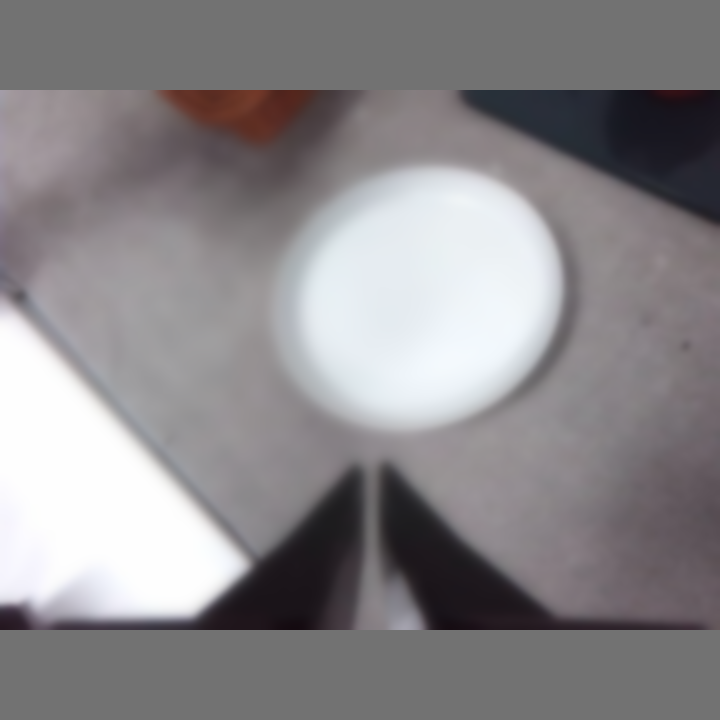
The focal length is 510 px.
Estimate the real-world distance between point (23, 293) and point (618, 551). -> 0.487 metres.
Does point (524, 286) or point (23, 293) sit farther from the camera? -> Point (23, 293).
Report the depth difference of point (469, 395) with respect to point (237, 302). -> -0.074 metres.
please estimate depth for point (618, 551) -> 0.262 metres.
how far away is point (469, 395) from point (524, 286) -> 0.079 metres.
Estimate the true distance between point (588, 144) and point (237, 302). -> 0.267 metres.
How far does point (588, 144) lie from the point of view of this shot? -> 0.340 metres.
